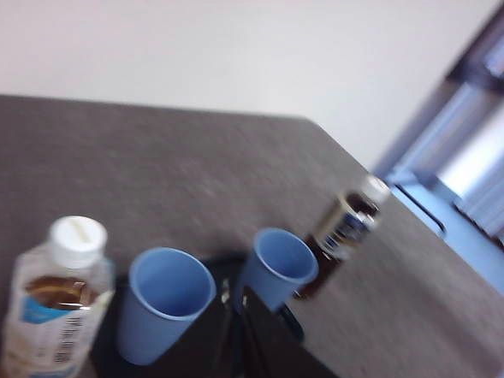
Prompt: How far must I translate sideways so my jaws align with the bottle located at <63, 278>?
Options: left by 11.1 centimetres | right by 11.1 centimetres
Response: left by 11.1 centimetres

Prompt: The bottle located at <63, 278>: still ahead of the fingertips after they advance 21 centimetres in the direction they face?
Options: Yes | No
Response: No

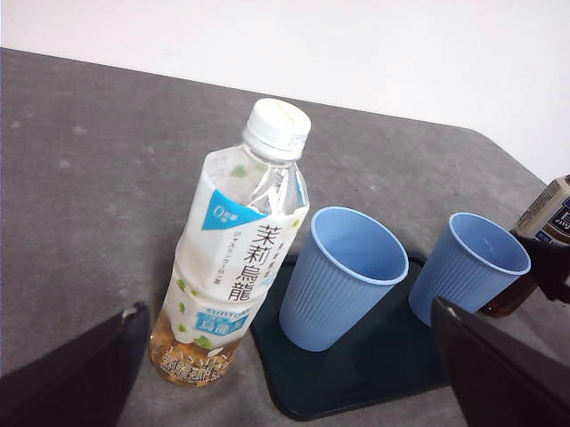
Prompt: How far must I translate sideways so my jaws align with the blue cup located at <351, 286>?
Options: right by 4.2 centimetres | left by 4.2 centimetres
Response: right by 4.2 centimetres

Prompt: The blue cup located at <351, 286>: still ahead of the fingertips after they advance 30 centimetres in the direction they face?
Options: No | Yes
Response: No

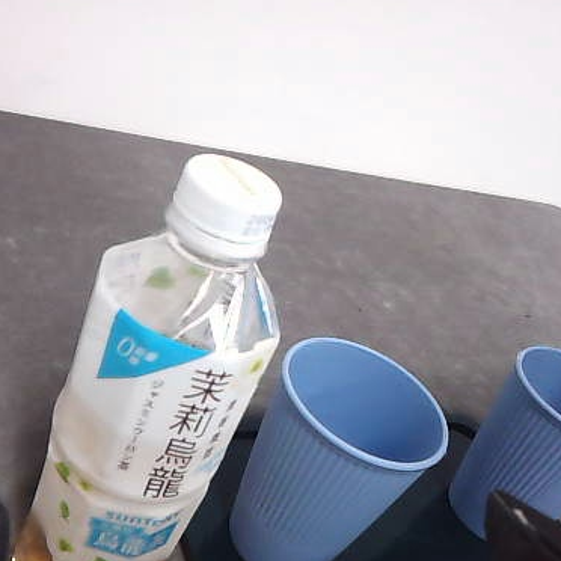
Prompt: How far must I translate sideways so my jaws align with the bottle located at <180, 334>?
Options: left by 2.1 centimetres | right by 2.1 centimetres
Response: left by 2.1 centimetres

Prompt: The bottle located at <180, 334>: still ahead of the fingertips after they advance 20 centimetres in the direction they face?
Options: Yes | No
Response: No

